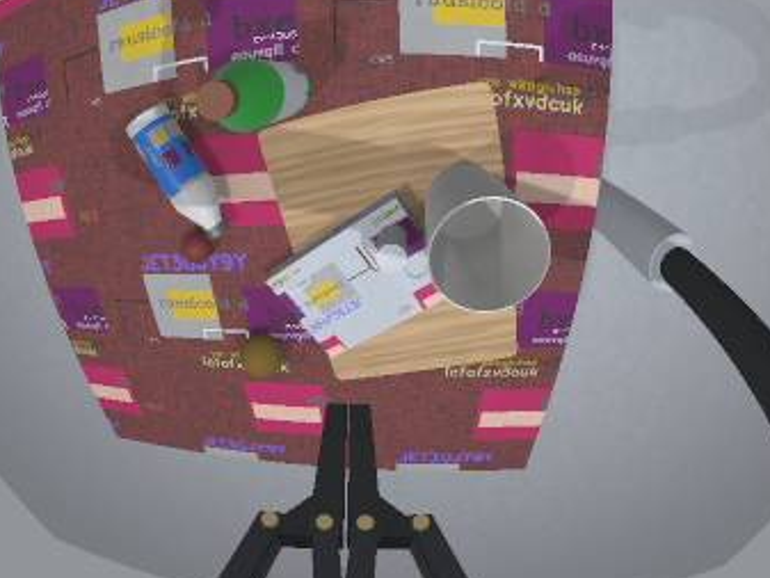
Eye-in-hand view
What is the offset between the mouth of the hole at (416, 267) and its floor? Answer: 3 mm.
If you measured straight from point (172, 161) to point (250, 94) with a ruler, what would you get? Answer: 191 mm.
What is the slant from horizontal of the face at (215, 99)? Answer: 1 deg.
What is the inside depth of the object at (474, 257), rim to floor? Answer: 157 mm.
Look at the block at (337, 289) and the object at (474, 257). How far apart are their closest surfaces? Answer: 11 mm.
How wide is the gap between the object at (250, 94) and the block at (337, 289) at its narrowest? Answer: 139 mm.
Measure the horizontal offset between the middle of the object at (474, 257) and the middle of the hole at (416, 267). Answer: 90 mm.
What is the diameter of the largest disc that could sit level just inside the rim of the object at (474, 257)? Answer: 104 mm.
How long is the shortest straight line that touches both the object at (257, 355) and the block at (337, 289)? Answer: 61 mm.
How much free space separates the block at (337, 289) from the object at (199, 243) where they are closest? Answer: 83 mm.
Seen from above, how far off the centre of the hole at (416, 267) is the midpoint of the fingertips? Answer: 110 mm.
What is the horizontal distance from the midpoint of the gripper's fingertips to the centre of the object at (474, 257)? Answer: 99 mm.
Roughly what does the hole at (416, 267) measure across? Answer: 27 mm.
